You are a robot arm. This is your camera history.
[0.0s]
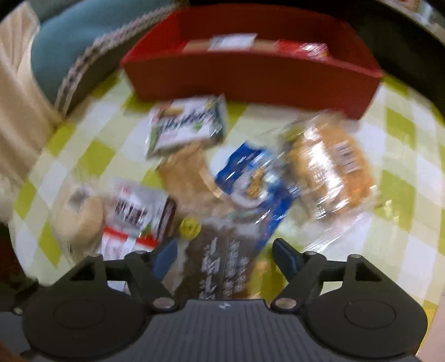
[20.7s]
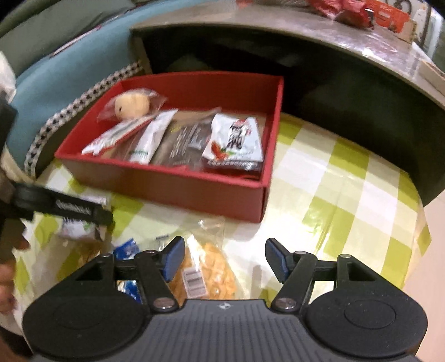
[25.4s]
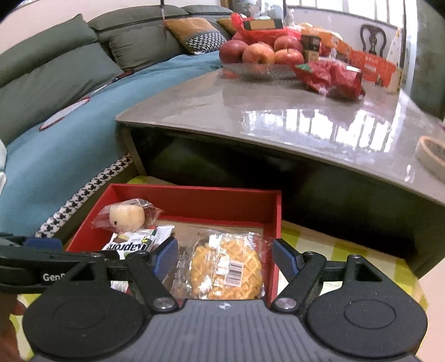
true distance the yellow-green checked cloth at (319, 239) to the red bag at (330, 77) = 321 mm.
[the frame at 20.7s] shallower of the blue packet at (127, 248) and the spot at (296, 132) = The blue packet at (127, 248).
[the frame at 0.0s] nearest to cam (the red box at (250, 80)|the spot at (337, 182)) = The spot at (337, 182).
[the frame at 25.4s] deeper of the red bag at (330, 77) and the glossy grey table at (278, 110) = The red bag.
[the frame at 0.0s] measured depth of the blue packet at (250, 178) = 171 mm.
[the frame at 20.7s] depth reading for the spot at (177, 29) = 255 mm.
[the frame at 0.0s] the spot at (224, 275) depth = 138 mm.
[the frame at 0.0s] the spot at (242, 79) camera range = 186 mm.
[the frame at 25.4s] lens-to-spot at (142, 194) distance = 321 mm.
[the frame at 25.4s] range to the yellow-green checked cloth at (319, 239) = 276 mm.
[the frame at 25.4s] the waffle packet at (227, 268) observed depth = 200 mm.
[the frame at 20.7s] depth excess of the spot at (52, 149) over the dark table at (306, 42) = 106 mm.
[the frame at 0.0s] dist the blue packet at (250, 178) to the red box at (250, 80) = 102 mm.
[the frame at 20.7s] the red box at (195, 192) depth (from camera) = 189 mm.
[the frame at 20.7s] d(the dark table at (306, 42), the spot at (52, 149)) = 446 mm.
